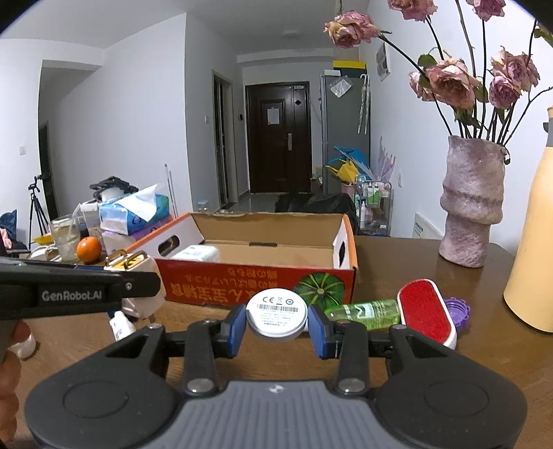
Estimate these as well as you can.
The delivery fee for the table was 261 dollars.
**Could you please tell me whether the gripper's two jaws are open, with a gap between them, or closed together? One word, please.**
Open

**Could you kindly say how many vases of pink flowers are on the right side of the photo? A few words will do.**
Just one vase

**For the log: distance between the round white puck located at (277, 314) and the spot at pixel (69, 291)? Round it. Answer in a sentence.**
The vector from the round white puck located at (277, 314) to the spot at pixel (69, 291) has a length of 0.1 metres.

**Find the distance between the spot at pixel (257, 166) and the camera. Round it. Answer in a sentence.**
The spot at pixel (257, 166) has a depth from the camera of 4.6 metres.

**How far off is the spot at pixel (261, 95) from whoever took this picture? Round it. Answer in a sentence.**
In camera coordinates, the spot at pixel (261, 95) has a depth of 4.1 metres.

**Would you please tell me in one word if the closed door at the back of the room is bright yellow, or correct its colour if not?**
Brown

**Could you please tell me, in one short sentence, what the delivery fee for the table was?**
The delivery fee was 261 dollars.

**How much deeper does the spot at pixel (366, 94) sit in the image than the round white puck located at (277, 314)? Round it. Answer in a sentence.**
Seen from the camera, the spot at pixel (366, 94) lies further off than the round white puck located at (277, 314) by about 2.2 metres.

